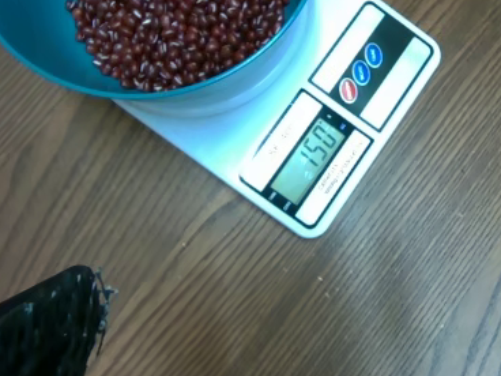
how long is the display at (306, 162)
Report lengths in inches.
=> ~2.0 inches
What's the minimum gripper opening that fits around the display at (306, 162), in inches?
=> ~0.8 inches
